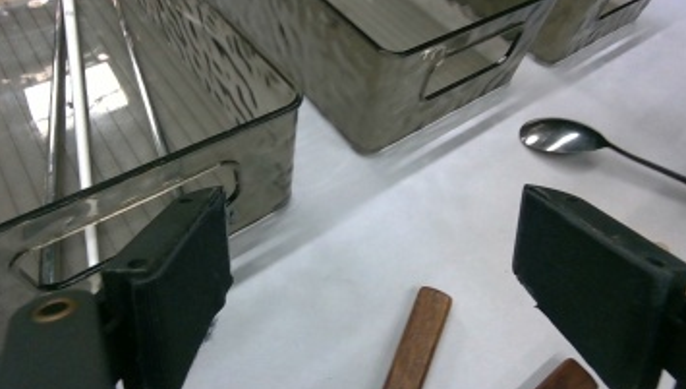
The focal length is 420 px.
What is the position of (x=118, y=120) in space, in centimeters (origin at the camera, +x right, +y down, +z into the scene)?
(-13.4, -4.4, 24.7)

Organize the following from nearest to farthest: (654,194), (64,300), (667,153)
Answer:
(64,300), (654,194), (667,153)

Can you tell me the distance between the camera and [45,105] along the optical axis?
9.71 inches

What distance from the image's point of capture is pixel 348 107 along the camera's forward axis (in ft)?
0.79

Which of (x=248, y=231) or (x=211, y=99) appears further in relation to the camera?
(x=211, y=99)

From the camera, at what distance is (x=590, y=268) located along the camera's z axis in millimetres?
78

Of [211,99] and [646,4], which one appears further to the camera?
[646,4]

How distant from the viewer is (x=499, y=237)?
0.772 feet

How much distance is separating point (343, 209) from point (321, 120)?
0.222 ft

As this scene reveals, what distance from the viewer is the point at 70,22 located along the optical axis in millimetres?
288

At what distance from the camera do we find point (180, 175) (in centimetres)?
15.5

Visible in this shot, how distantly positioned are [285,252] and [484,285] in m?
0.10

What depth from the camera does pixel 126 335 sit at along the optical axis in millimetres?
66

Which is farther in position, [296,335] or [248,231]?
[248,231]

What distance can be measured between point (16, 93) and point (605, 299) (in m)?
0.31

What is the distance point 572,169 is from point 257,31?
0.23 metres

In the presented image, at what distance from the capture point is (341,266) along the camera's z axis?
214mm

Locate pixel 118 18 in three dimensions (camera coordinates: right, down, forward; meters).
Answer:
(-0.165, -0.129, 0.301)

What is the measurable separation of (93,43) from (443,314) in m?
0.28

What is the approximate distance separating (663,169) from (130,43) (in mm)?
367

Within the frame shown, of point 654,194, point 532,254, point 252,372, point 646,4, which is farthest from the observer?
point 646,4

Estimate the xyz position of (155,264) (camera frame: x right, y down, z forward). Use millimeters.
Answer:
(-30, 11, 67)

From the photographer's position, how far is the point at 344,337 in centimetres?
19.4
